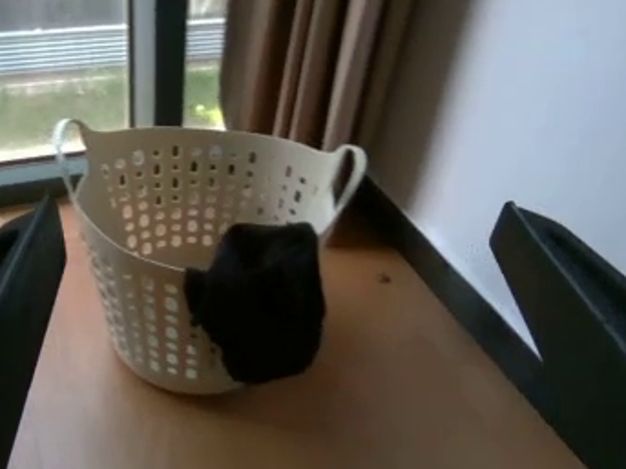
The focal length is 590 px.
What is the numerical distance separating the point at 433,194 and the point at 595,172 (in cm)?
35.8

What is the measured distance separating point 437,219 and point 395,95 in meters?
0.28

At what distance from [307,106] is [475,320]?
0.53 meters

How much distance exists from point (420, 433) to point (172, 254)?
0.56 m

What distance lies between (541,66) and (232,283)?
61.6 centimetres

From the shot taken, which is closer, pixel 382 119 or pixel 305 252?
pixel 305 252

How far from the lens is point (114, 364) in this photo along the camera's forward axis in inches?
37.52

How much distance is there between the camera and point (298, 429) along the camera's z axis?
947 millimetres

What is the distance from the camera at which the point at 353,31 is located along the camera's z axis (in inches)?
43.56

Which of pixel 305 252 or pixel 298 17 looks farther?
pixel 298 17

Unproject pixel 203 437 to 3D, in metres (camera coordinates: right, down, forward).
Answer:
(-0.174, 0.320, 0.900)

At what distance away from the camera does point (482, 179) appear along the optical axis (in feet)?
3.72

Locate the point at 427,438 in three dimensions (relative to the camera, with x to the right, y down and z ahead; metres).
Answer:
(0.185, 0.339, 0.989)

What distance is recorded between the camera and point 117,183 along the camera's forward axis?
1.02 m

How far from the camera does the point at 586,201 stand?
3.161 feet

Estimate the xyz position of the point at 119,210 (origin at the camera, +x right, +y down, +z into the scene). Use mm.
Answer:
(-355, -43, 1040)

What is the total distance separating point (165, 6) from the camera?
1150 mm

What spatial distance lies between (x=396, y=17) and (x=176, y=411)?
0.83 m

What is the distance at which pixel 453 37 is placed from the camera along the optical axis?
3.718 feet

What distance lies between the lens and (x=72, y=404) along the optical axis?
0.89 metres
